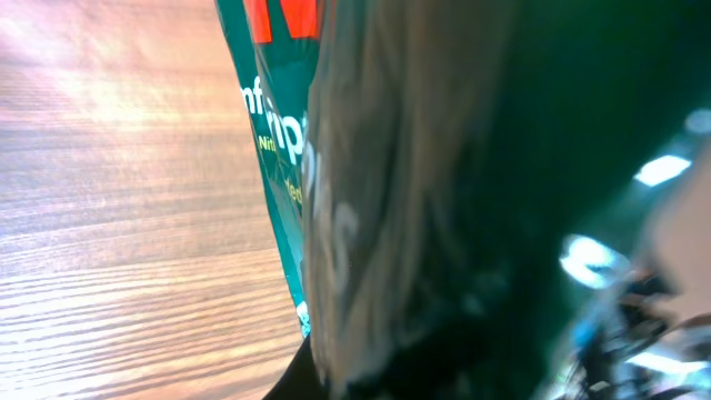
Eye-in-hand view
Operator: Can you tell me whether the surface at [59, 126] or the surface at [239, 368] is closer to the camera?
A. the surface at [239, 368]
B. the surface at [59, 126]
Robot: B
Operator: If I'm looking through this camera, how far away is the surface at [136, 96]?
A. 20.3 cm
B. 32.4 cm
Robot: B
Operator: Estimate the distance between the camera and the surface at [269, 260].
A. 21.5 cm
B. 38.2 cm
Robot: B
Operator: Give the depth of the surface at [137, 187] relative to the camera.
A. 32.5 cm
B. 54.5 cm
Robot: A
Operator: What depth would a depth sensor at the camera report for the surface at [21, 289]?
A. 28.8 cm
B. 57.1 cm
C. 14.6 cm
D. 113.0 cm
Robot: A
